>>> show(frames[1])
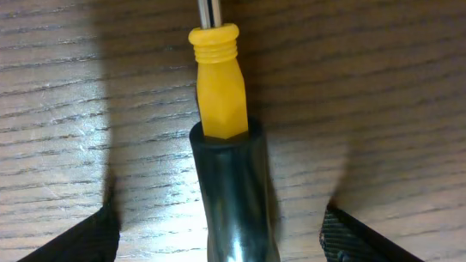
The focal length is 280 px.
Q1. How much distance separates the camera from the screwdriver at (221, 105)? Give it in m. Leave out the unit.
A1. 0.060

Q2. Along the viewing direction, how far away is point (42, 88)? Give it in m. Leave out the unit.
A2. 0.072

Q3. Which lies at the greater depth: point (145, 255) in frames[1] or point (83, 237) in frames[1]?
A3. point (145, 255) in frames[1]

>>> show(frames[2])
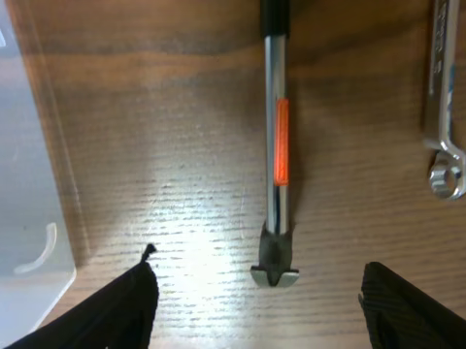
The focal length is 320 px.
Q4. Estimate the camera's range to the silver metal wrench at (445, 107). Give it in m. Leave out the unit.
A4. 0.130

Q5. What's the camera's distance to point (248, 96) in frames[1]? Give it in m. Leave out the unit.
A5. 0.075

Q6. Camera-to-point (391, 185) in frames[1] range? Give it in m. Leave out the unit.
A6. 0.091

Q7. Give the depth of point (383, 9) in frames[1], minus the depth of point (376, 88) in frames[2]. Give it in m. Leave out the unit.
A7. -0.078

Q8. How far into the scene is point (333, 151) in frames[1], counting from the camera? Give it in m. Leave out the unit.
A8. 0.084

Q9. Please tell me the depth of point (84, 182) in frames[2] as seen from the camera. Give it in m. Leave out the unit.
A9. 0.172

